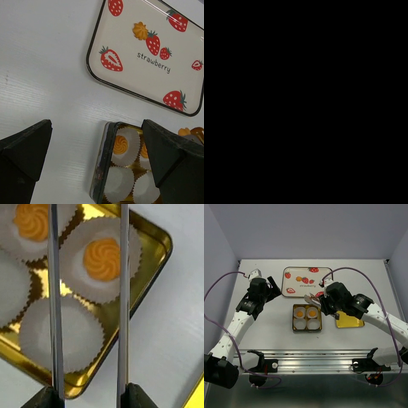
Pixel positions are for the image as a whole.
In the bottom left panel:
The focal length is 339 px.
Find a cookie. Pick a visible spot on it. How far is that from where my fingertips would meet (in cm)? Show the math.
Where the fingertips would meet: pixel (91, 392), depth ≈ 14.9 cm
Cookie: pixel (32, 218), depth ≈ 32.1 cm
Forward = object depth - fingertip depth = 32.1 - 14.9 = 17.2 cm
Right of the fingertips ≈ -6.3 cm
Down from the fingertips ≈ -14.4 cm
Distance = √(forward² + right² + down²) = √(17.2² + (-6.3)² + (-14.4)²) = 23.3 cm
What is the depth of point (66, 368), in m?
0.324
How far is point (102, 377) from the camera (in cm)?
35.1
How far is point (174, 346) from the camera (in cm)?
34.1
